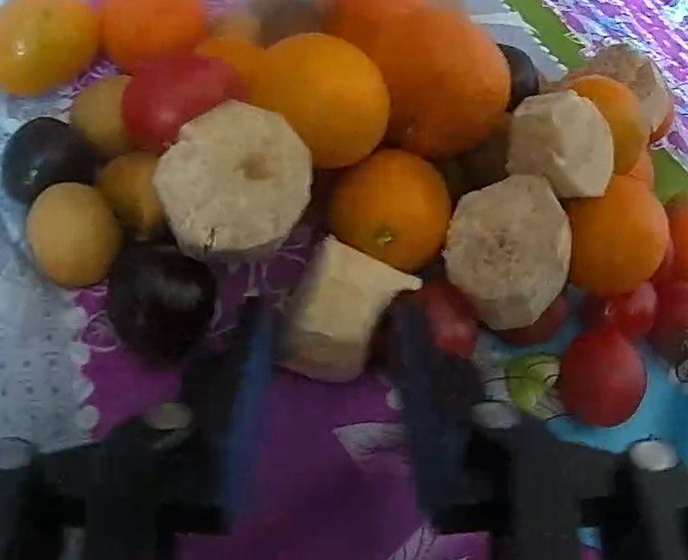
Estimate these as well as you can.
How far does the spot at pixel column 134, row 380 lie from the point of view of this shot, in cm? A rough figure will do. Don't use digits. eleven centimetres
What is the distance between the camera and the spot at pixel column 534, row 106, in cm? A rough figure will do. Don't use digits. thirteen centimetres
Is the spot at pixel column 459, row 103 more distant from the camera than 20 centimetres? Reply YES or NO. NO
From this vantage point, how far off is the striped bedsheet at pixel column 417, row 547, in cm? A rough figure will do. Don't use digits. eleven centimetres
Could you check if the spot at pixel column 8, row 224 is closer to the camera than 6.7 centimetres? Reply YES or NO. NO
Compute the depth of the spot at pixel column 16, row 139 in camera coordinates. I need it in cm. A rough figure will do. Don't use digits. twelve centimetres
